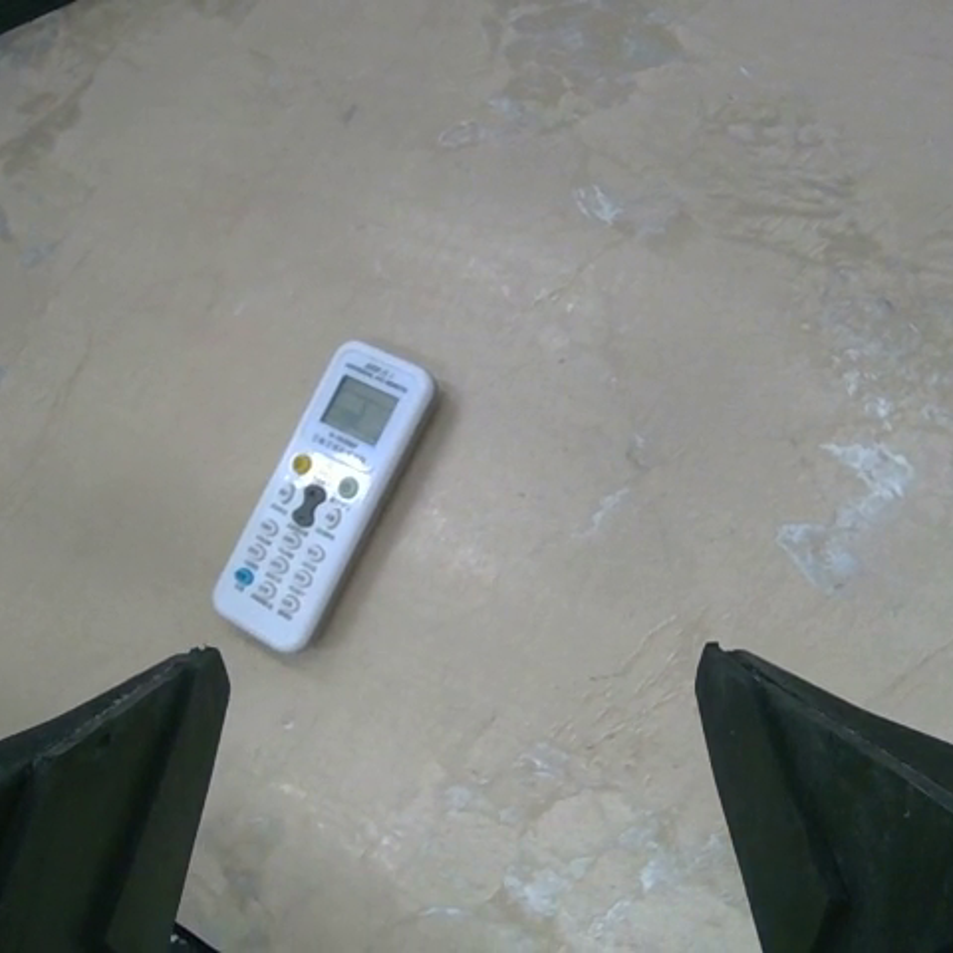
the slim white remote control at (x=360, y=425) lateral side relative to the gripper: Left.
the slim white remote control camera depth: 0.363 metres.
